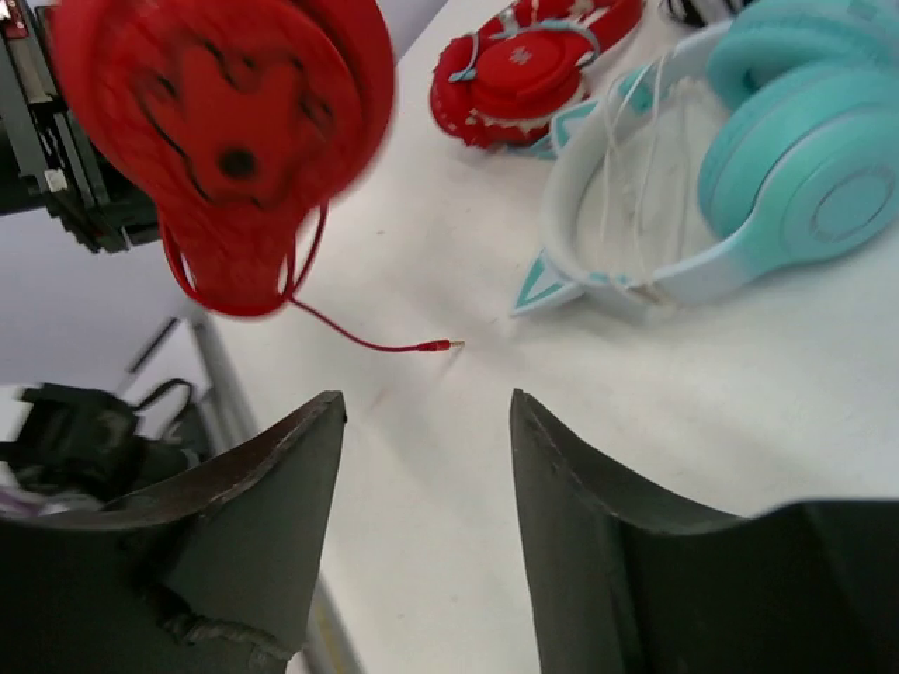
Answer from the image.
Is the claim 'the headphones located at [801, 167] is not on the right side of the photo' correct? no
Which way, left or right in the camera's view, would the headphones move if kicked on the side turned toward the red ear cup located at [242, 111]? right
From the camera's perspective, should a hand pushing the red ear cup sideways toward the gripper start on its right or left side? left
